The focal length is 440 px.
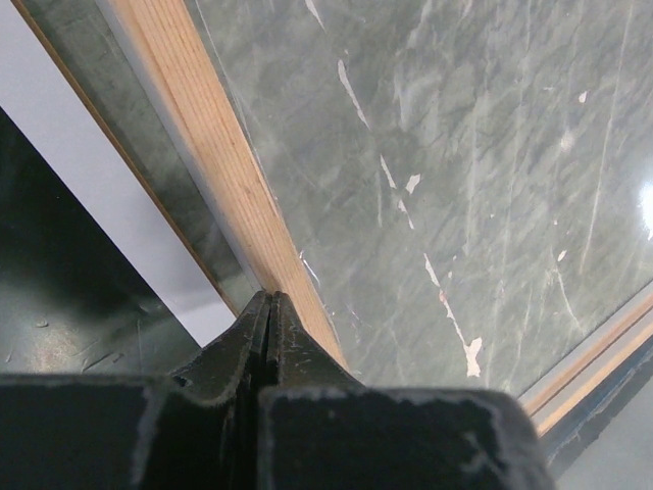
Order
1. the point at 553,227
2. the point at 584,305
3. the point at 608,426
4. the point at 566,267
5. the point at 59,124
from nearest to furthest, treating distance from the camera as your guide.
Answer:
the point at 59,124, the point at 553,227, the point at 566,267, the point at 584,305, the point at 608,426

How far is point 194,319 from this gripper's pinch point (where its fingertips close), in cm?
2.9

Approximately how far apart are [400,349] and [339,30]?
0.505 feet

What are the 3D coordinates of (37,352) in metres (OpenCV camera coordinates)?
(-0.090, 0.033, 0.128)

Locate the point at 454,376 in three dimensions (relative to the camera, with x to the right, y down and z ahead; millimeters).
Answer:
(75, 78, 267)

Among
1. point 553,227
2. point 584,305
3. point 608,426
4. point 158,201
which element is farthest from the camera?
point 608,426

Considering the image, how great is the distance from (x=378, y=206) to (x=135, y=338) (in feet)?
0.350

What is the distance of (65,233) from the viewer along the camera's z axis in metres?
0.120

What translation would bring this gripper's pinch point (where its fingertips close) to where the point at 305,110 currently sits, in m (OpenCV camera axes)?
(0.011, -0.065, 0.004)

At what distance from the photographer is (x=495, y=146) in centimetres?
21.1

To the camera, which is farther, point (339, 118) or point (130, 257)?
point (339, 118)

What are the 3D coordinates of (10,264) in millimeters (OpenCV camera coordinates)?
(-89, 6, 117)

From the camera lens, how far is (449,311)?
24.0 cm

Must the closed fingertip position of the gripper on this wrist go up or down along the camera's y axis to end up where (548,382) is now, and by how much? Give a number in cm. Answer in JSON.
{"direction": "down", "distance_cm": 8.2}

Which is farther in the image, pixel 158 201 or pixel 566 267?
pixel 566 267

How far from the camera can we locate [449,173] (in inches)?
7.92

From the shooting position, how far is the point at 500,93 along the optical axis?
0.656ft

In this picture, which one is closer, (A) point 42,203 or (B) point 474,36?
(A) point 42,203

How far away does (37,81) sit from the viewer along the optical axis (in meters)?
0.102

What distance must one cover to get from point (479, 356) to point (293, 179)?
7.06 inches

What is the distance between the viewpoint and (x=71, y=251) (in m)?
0.123

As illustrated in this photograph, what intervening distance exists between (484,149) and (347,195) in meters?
0.075

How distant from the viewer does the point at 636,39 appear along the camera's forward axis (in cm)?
23.8

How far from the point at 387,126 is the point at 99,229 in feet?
0.363

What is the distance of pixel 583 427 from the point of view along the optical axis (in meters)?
0.400

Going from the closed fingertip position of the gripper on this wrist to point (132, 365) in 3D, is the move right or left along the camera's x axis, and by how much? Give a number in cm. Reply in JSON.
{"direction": "left", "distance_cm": 4.9}

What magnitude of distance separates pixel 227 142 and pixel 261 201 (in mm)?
22
